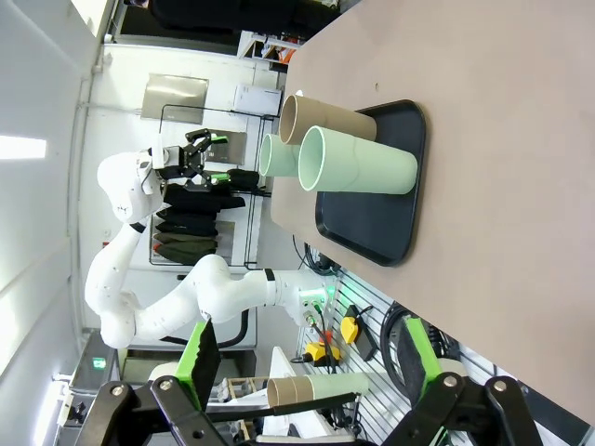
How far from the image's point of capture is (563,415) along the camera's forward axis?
12.28 inches

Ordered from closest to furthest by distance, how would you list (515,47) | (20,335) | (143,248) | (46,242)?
(515,47), (20,335), (46,242), (143,248)

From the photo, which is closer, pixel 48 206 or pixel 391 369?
pixel 391 369

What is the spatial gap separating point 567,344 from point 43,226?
12.065ft

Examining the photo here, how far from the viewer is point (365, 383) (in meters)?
0.794

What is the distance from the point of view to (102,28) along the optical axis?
3.236 m

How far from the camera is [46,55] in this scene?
203.2 centimetres

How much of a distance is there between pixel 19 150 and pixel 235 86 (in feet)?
8.885

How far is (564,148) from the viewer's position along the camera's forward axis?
0.833 feet

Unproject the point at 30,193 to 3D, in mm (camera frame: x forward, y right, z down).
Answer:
(2269, -2386, -331)

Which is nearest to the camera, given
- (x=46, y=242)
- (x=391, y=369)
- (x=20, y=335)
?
(x=391, y=369)

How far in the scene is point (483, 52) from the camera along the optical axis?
34.3 cm

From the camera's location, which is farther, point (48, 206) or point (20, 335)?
point (48, 206)

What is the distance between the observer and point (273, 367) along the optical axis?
1.293 meters

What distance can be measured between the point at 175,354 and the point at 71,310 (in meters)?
1.526

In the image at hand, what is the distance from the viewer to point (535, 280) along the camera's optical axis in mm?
286

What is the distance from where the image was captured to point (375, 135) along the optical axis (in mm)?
575

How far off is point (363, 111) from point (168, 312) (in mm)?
746

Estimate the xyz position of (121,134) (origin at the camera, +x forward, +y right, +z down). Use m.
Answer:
(3.636, -2.226, -1.197)

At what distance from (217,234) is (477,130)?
385.3 cm

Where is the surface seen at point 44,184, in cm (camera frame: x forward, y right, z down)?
(257.4, -249.4, -45.4)

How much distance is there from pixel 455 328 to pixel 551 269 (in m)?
0.155

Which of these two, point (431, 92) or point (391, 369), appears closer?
point (431, 92)
